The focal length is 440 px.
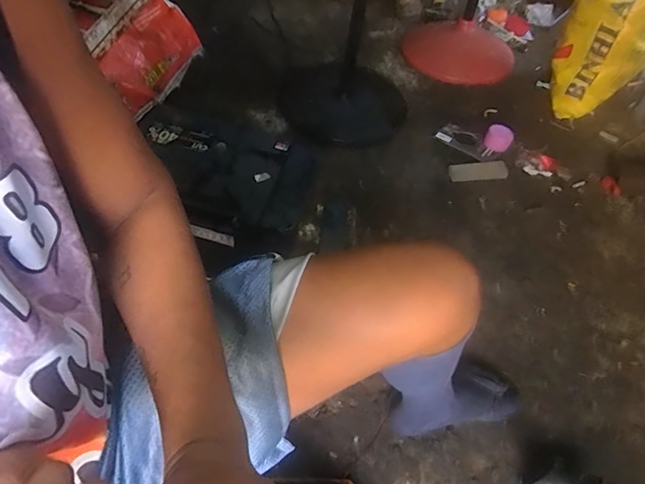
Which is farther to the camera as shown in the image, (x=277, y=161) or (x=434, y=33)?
(x=434, y=33)

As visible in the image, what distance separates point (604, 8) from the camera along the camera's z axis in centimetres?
117.8

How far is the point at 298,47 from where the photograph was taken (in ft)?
4.915

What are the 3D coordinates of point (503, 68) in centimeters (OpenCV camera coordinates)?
(59.2, -56.7, 144.2)

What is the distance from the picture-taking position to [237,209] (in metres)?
0.866

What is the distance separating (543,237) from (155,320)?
0.989 m

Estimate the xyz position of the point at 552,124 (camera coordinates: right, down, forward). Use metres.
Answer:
(0.719, -0.367, 1.379)

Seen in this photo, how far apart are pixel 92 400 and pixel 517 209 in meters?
1.052

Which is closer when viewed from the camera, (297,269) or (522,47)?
(297,269)

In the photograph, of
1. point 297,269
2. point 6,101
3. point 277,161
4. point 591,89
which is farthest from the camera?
point 591,89

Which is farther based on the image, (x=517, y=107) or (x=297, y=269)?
(x=517, y=107)

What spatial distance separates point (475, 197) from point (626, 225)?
1.221ft

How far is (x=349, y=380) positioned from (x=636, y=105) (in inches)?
59.08

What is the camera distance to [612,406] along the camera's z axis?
0.838 m

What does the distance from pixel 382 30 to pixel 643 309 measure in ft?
4.031

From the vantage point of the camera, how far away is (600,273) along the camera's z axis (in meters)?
1.016

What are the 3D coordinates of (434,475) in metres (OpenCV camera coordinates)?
(0.188, 0.392, 0.741)

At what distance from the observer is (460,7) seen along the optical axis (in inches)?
68.57

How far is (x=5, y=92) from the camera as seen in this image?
0.198 m

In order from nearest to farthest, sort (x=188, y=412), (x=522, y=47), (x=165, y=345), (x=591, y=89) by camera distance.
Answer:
(x=188, y=412) → (x=165, y=345) → (x=591, y=89) → (x=522, y=47)

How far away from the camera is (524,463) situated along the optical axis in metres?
0.756

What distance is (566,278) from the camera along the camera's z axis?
38.86 inches

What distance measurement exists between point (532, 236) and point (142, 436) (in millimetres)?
967
